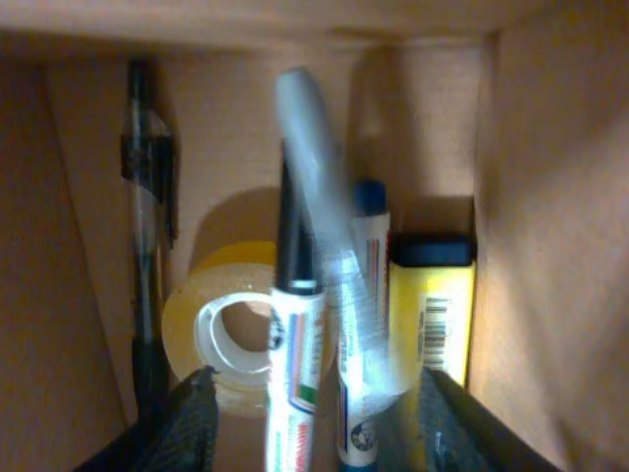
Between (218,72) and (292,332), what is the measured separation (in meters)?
0.08

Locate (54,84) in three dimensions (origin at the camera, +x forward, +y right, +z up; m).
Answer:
(0.128, -0.078, 0.046)

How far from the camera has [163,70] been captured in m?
0.13

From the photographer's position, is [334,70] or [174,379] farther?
[174,379]

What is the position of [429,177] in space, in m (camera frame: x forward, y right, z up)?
(0.130, 0.035, 0.018)

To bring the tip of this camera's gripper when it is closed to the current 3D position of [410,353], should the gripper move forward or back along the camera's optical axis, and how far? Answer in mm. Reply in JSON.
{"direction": "forward", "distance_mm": 41}

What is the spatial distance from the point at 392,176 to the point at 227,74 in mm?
58

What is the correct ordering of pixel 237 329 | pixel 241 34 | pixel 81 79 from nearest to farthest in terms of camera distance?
1. pixel 241 34
2. pixel 81 79
3. pixel 237 329

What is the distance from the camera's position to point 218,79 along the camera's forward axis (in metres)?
0.12

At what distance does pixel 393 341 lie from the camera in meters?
0.13

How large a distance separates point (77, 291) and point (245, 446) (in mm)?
85

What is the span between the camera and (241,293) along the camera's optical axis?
0.13m

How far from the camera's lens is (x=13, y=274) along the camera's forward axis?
0.12 metres

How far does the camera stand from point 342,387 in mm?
136

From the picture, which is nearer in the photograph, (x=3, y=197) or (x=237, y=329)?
(x=3, y=197)

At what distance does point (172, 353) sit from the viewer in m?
0.14

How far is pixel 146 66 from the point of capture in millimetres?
125

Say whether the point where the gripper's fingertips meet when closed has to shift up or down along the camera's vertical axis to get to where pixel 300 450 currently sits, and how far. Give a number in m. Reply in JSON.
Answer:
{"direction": "down", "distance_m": 0.025}

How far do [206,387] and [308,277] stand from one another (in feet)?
0.12

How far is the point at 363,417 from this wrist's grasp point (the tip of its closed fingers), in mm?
55

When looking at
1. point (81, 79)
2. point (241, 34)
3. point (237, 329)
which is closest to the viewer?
point (241, 34)

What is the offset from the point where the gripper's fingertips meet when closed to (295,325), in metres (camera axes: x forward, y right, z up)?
(0.014, -0.006, 0.012)

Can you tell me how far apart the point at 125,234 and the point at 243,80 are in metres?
0.06

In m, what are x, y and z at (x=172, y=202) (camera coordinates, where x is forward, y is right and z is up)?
(0.138, -0.046, 0.011)

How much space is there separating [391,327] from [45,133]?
0.12 m

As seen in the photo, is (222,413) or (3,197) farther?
(222,413)

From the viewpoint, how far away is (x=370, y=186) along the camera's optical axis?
0.406 feet
